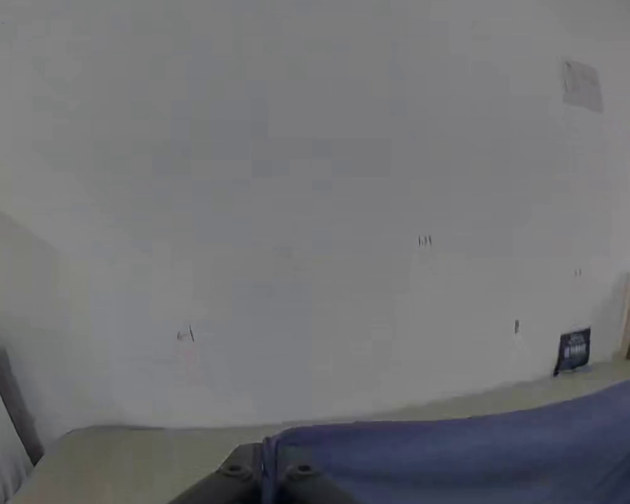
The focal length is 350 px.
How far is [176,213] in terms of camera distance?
80.3 centimetres

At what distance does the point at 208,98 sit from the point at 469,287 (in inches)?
33.02

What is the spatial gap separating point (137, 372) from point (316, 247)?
1.923 feet

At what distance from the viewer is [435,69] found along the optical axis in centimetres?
84.4

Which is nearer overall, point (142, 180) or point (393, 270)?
point (142, 180)

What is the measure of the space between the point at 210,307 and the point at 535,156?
3.344 ft

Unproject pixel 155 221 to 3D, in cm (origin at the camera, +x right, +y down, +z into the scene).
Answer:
(-38.1, -8.3, 79.8)

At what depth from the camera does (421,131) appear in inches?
33.93

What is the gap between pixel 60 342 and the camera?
0.798 m

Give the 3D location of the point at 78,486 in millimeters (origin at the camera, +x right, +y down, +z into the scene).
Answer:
(-533, 523, 556)

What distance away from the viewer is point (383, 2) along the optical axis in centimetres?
79.9

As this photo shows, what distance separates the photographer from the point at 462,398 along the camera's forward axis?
948mm

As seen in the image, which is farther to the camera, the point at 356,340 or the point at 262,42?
the point at 356,340

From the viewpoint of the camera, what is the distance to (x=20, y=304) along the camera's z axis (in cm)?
76.5

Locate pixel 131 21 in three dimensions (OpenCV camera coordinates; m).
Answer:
(-0.440, -0.614, 0.711)

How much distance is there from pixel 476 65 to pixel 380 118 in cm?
35.4

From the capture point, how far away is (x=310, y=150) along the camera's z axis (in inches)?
32.62

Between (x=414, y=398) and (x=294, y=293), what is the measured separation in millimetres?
486

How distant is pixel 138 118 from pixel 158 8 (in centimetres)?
30.9

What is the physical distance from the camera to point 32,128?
709 millimetres
